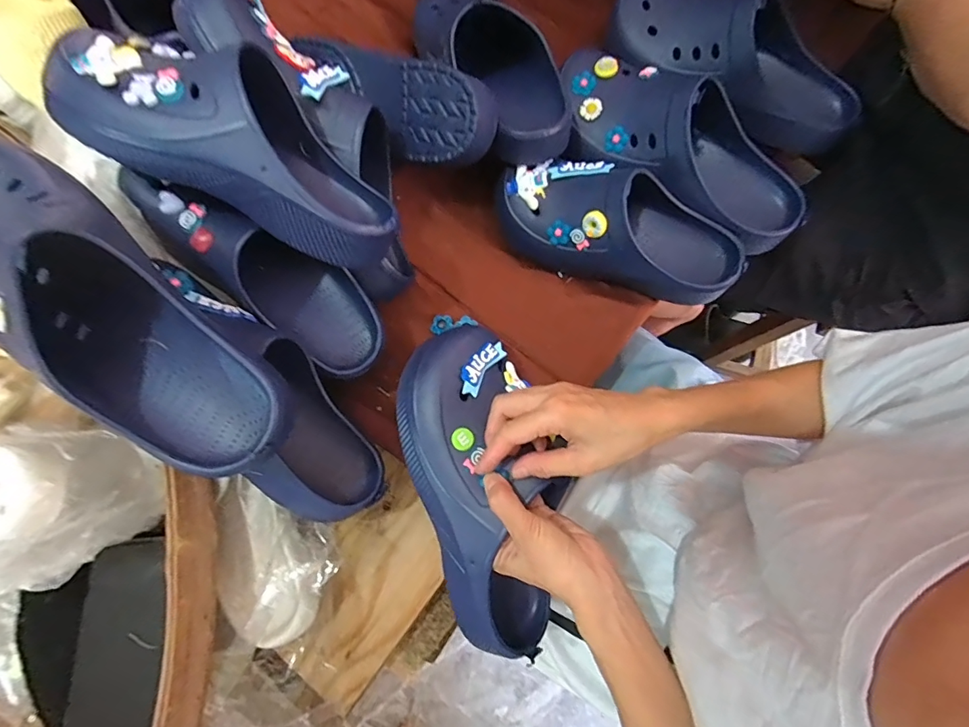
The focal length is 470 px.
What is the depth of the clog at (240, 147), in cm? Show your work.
Edges: (53, 44), (397, 213)
Actual size ≈ 29.8 cm
Apparent size = √((397 - 53)² + (213 - 44)²) = 383 px
Distance = focal length × actual size / apparent size = 470 × 29.8 / 383 = 36.6 cm
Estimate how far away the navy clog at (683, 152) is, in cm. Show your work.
Edges: (561, 69), (806, 208)
Actual size ≈ 29.6 cm
Apparent size = √((806 - 561)² + (208 - 69)²) = 282 px
Distance = focal length × actual size / apparent size = 470 × 29.6 / 282 = 49.3 cm
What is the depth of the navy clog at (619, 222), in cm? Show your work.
Edges: (495, 191), (746, 260)
Actual size ≈ 26.6 cm
Apparent size = √((746 - 495)² + (260 - 191)²) = 260 px
Distance = focal length × actual size / apparent size = 470 × 26.6 / 260 = 48.1 cm
